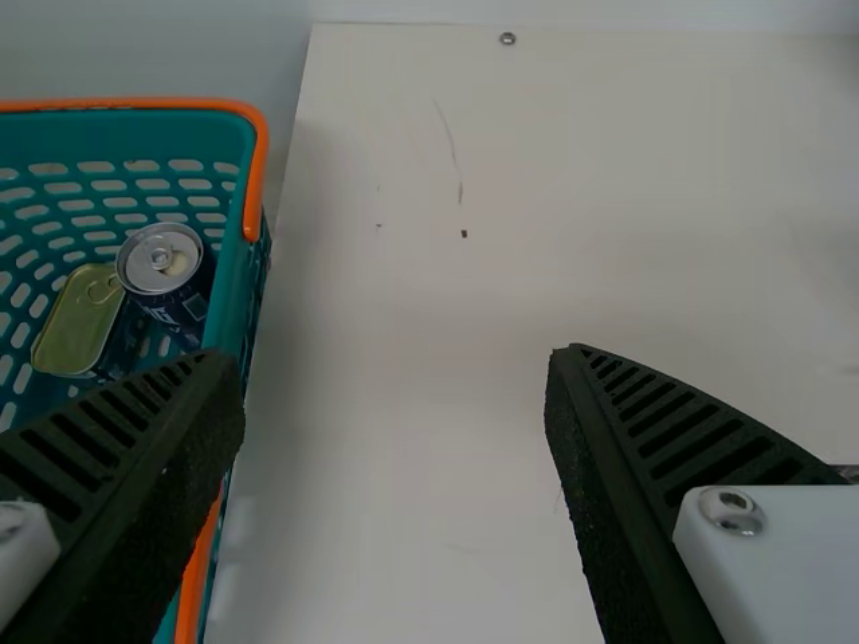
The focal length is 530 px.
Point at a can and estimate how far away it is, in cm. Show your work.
Location: (165, 267)
Edge pixels: (146, 310), (205, 251)
Span in the image = √((205 − 146)² + (310 − 251)²) = 83 px
Real span ≈ 5.3 cm
Distance = focal length × real span / span in the image = 530 × 5.3 / 83 = 33.8 cm
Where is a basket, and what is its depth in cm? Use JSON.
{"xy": [99, 168], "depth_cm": 39.5}
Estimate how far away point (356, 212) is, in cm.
36.4
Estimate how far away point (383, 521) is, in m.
0.273
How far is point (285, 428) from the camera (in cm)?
29.4
